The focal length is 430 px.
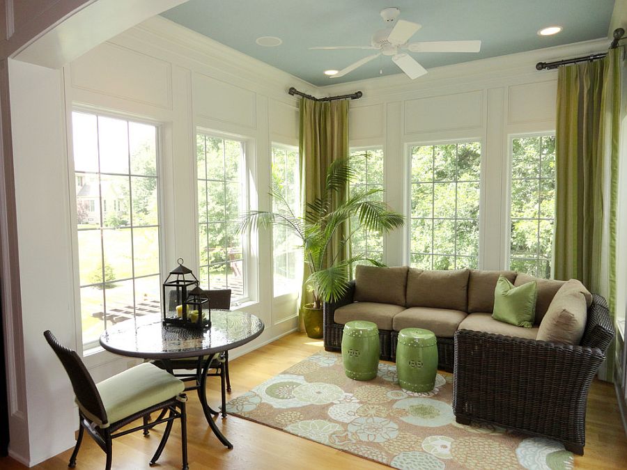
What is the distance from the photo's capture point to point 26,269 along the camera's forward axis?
2.47 meters

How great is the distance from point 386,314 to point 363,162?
1.99 m

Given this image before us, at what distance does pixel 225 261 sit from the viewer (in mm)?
4359

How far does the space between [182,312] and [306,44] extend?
2616 mm

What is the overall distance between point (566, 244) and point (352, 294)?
2.12m

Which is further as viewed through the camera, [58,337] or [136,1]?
[58,337]

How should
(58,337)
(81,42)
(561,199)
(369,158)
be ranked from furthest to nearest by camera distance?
(369,158), (561,199), (58,337), (81,42)

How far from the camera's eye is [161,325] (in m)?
2.83

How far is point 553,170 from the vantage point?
13.9 ft

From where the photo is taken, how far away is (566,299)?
295 cm

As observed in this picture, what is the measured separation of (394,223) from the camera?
4.71 m

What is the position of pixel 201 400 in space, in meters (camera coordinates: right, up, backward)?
(-0.70, -1.04, -2.73)

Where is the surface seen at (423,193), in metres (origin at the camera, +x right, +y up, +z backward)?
(1.25, 0.47, -4.95)

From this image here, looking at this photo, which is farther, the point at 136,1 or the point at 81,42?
the point at 81,42

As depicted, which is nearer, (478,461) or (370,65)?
(478,461)

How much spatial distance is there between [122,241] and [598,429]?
11.9ft

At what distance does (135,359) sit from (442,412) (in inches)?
92.1

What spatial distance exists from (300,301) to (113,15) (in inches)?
154

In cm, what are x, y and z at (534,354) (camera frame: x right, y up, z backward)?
(136, -73, -265)

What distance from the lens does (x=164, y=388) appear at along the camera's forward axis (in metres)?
2.40

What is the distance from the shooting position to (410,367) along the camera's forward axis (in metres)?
3.45

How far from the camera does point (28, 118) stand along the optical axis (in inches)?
97.0

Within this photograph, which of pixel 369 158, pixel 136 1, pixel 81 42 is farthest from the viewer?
pixel 369 158
